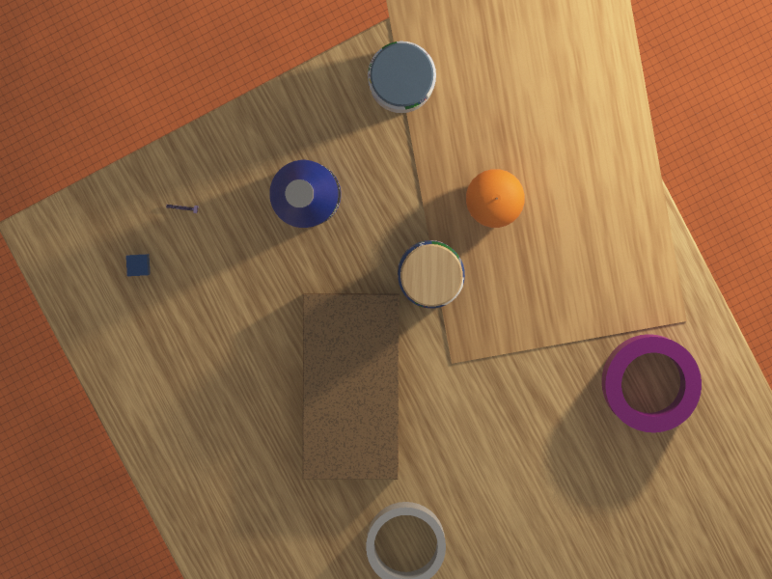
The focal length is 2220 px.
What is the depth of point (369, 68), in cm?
254.8
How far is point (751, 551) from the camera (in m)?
2.677
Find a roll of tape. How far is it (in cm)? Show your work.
Pixel: (412, 511)
Endpoints: (367, 540), (444, 540)
Span in the image = 444 - 367 = 77 px
True span ≈ 9.2 cm
Distance from the camera = focal length * true span / span in the image = 2220 * 9.2 / 77 = 265.2 cm
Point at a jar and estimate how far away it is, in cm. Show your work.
Pixel: (401, 76)
Endpoints: (401, 41), (401, 112)
Span in the image = 112 - 41 = 71 px
True span ≈ 8.1 cm
Distance from the camera = focal length * true span / span in the image = 2220 * 8.1 / 71 = 253.3 cm
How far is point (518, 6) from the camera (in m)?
2.649
